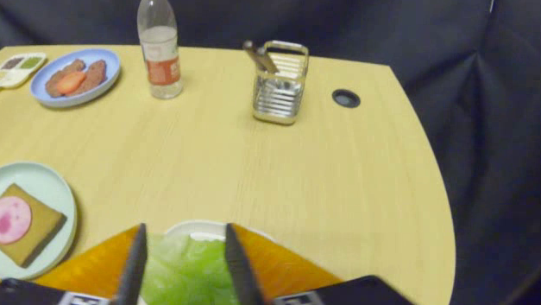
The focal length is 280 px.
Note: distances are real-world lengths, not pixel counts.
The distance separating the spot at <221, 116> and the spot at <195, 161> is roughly 106mm.
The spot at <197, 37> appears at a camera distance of 660mm.
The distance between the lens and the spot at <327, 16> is 625mm.
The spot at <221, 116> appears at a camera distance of 436mm.
